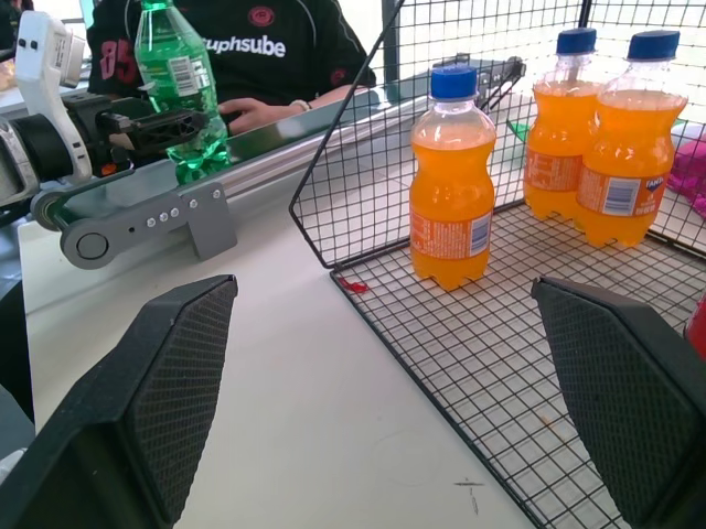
The shirt @ (237, 44) lies at roughly 84.9 centimetres from the camera.
The point at (381, 279) lies at roughly 36.9 centimetres from the camera.
The point at (482, 360) lies at roughly 28.6 centimetres from the camera.
